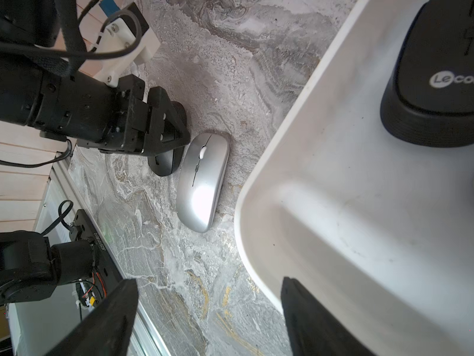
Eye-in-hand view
if the hand moves 5 cm straight ahead, does it still fall short of the white storage box seen at [322, 190]
Answer yes or no. Yes.
Looking at this frame, how far are the fingertips from the black mouse seen at [446, 102]? Answer in centimetres. Tell me briefly. The black mouse seen at [446, 102] sits 16.6 cm from the gripper's fingertips.
With respect to the gripper, is the white storage box seen at [322, 190] located on the left or on the right? Tell me briefly. In this image, the white storage box seen at [322, 190] sits on the gripper's right.
